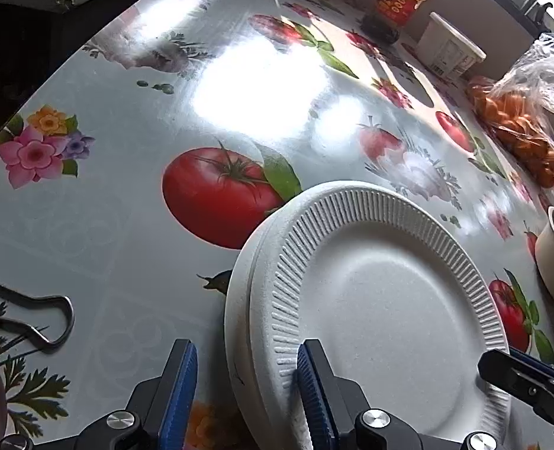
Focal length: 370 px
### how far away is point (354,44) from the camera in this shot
43.2cm

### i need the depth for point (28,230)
13.4cm

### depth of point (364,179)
25.5cm

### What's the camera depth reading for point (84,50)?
19.9cm

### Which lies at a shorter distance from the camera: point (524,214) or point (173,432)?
Point (173,432)

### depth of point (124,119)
19.3cm

